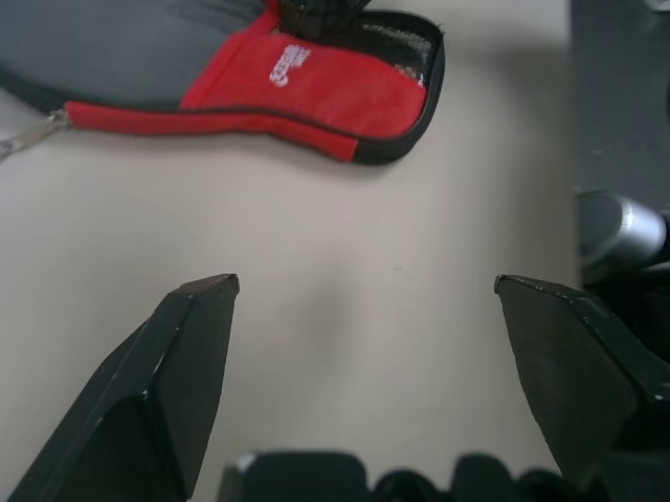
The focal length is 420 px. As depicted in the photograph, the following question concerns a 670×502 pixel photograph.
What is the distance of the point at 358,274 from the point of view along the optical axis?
0.189 m

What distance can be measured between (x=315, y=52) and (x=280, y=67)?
2.1 cm

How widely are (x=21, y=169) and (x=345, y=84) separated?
162mm

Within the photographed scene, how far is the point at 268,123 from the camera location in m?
0.200

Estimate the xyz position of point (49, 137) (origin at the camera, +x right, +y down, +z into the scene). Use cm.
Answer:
(-14.3, -5.9, 20.5)

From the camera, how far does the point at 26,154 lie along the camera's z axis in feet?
0.655

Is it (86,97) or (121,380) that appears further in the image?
(86,97)

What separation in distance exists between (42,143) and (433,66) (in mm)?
203

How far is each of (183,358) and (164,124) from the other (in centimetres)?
16.3

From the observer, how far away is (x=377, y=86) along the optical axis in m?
0.208

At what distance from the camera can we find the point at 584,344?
0.068m

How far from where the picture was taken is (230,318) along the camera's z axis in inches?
3.95

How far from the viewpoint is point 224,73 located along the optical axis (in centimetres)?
20.6

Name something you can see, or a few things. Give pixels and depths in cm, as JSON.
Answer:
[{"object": "case", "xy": [304, 90], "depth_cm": 20.4}]

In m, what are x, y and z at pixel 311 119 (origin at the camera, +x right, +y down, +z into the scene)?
(-0.011, -0.065, 0.198)

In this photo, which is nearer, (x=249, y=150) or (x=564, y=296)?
(x=564, y=296)

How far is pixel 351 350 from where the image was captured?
0.168 m

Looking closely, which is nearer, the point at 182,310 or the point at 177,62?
the point at 182,310
